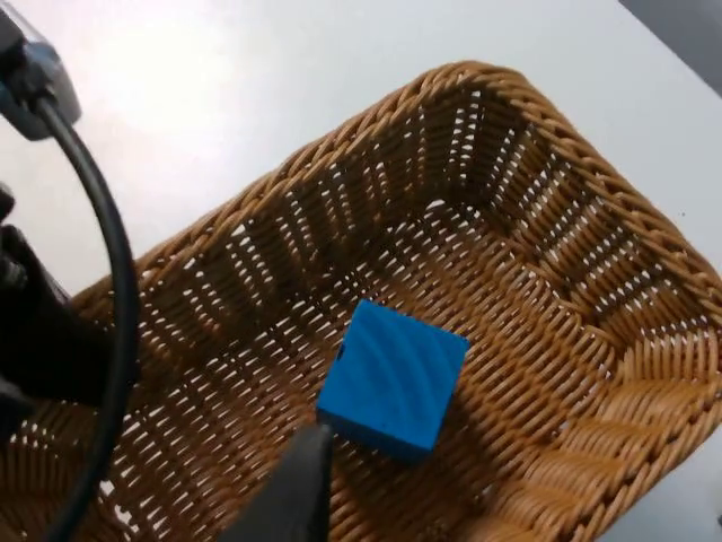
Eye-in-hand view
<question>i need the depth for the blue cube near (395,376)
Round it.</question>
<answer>Roughly 0.27 metres.</answer>
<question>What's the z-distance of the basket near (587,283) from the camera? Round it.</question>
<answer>Roughly 0.38 metres.</answer>
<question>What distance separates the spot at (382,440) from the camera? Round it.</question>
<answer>Roughly 0.28 metres.</answer>
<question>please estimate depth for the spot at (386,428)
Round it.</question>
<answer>Roughly 0.26 metres.</answer>
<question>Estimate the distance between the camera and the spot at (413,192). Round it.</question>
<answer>Roughly 0.41 metres.</answer>
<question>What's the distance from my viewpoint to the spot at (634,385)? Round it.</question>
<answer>Roughly 0.35 metres.</answer>
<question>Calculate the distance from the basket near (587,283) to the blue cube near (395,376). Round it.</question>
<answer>Roughly 0.16 metres.</answer>
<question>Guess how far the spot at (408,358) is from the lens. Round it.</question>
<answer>Roughly 0.28 metres.</answer>
